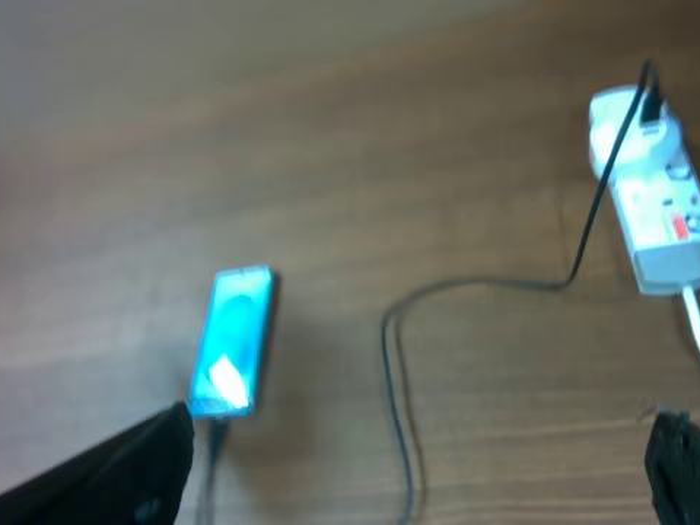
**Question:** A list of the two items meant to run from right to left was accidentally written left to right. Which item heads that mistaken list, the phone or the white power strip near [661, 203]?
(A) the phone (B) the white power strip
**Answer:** A

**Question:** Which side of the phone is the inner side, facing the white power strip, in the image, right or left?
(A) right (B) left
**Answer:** A

